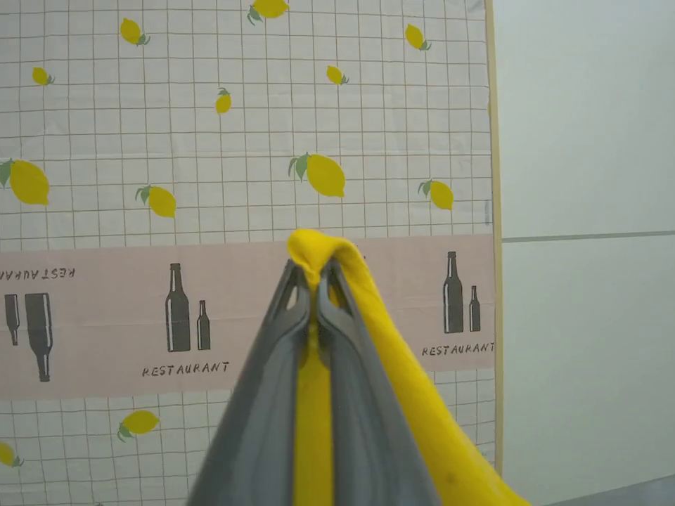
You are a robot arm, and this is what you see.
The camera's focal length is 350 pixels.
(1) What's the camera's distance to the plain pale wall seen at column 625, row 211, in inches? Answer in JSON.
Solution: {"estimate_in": 42.4}
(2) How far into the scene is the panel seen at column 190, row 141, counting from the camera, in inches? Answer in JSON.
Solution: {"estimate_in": 25.2}
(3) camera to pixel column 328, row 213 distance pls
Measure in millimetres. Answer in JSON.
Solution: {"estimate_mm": 712}
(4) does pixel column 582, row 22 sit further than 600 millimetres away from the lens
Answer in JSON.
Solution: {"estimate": true}
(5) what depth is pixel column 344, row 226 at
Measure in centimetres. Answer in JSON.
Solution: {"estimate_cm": 72.1}
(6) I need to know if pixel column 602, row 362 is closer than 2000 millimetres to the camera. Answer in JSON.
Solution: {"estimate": true}
